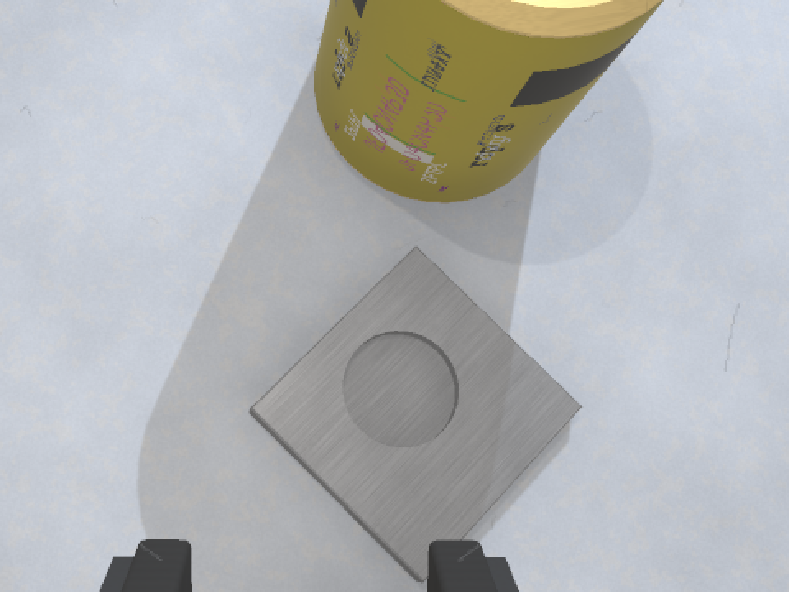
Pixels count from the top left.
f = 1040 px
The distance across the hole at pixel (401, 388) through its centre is 0.033 meters.
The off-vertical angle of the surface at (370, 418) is 90 degrees.
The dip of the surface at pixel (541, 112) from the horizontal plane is 90 degrees.
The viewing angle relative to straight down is 18 degrees.
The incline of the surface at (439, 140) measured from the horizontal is 90 degrees.
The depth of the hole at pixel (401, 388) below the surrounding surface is 0.005 meters.
